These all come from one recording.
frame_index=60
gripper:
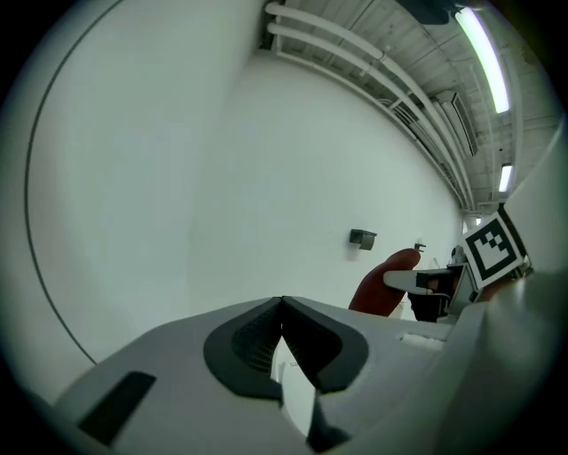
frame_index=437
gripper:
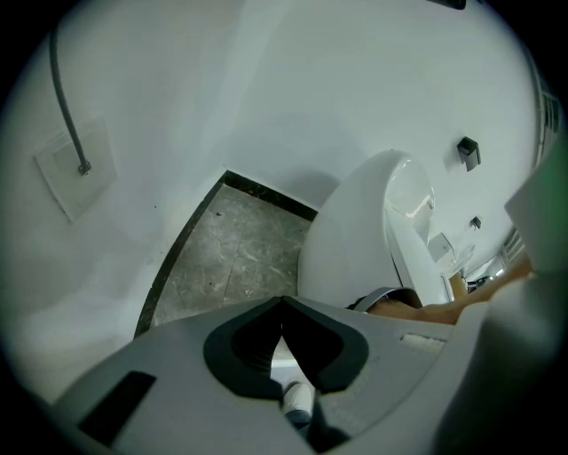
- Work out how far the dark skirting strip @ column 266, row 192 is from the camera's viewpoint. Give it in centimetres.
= 76.1
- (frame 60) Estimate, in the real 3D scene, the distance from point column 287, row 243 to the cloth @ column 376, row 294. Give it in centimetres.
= 66.1
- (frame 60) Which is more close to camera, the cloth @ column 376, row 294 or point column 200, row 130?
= cloth @ column 376, row 294
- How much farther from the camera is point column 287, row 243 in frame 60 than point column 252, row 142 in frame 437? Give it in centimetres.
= 26.0
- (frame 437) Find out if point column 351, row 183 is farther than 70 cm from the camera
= no
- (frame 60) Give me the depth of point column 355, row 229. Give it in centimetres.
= 92.6
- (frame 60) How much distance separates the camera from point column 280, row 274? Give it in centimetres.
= 81.7
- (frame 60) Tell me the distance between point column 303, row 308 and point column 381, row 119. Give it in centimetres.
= 192.2
